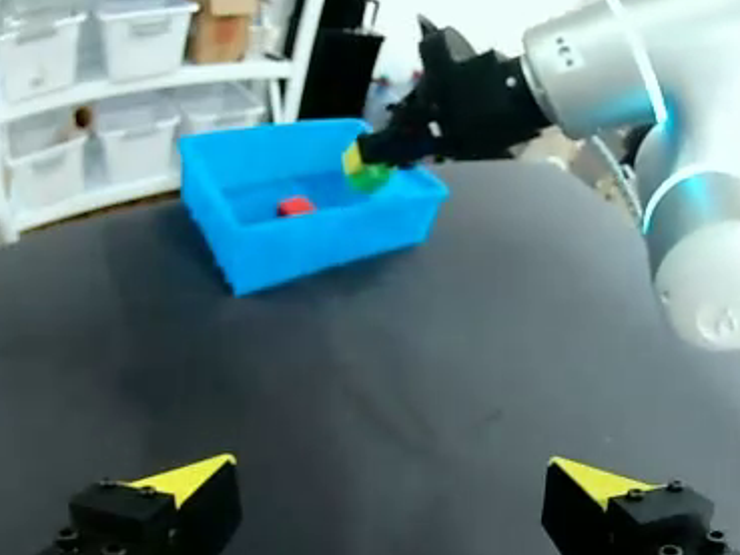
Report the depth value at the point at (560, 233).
Estimated at 591 mm.
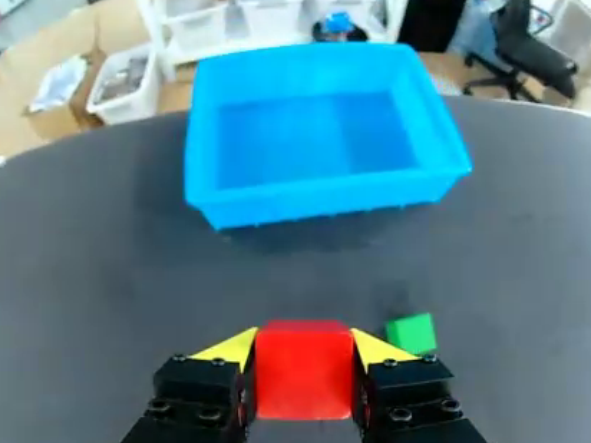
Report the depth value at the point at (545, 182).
Estimated at 298 mm.
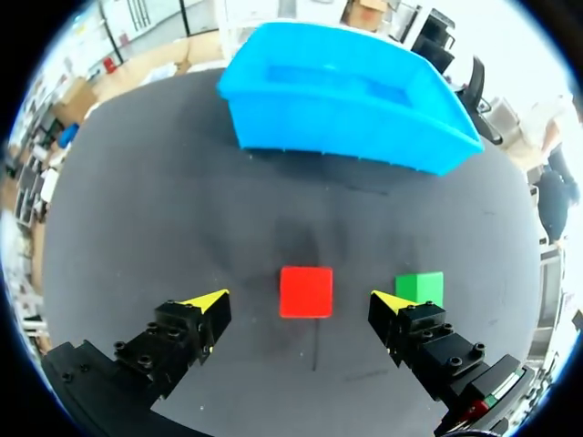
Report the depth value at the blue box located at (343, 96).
Estimated at 96 mm.
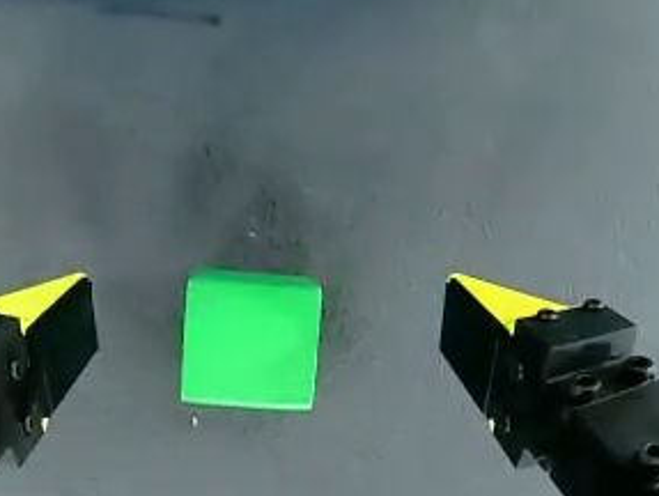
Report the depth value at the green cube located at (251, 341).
Estimated at 102 mm.
